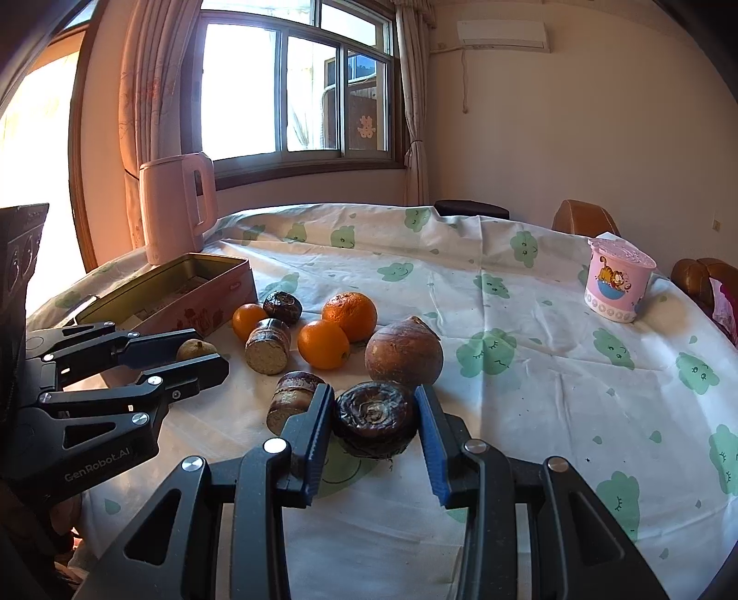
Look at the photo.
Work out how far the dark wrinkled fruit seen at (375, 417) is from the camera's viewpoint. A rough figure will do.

About 10 centimeters.

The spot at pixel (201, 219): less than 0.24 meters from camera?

No.

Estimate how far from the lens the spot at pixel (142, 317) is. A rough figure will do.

About 27 centimeters.

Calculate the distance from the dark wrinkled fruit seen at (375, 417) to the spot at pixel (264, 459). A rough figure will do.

About 5 centimeters.

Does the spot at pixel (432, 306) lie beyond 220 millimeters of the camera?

Yes.

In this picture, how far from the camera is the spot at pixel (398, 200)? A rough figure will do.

About 226 centimeters.

